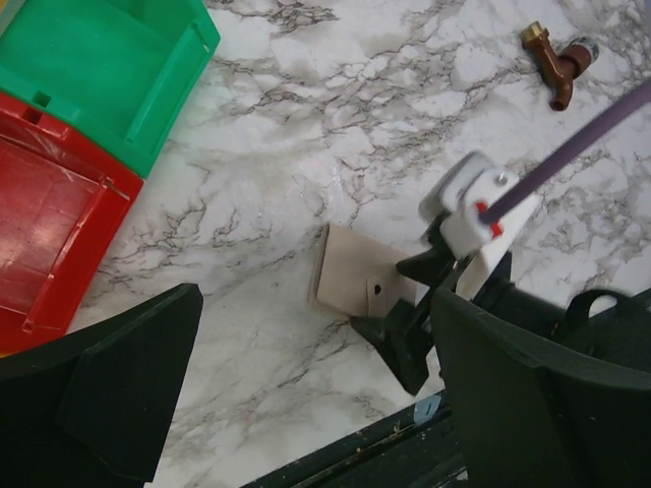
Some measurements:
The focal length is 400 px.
how far do I still have to push forward to be even with the green tray at 112,66
I need it in millimeters.
Answer:
The fingertips would come level with the green tray at 112,66 after a forward move of 198 mm.
Compute the distance along the gripper's forward axis from the finger tips to the red tray at 68,193. I need it in millimeters.
Answer:
Measured along the approach axis, the fingertips are short of the red tray at 68,193 by 119 mm.
How far left or right of the fingertips is the green tray at 112,66, in millimeters?
Answer:
Seen from the wrist camera, the green tray at 112,66 is offset from the fingertips by 147 mm to the left.
Side offset from my fingertips to the red tray at 68,193, in millimeters?
Answer:
The horizontal offset in the image from the tool tip to the red tray at 68,193 is 169 mm to the left.
